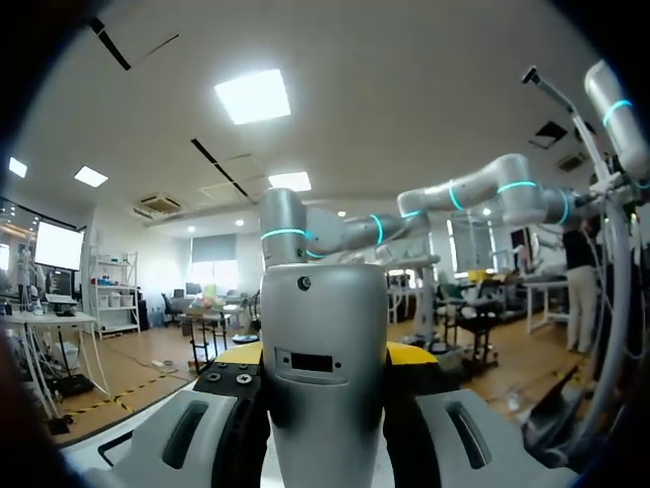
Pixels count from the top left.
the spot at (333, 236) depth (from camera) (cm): 52
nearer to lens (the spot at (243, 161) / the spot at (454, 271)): spot at (243, 161)
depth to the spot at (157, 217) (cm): 370
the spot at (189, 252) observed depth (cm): 529
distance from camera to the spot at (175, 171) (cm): 231
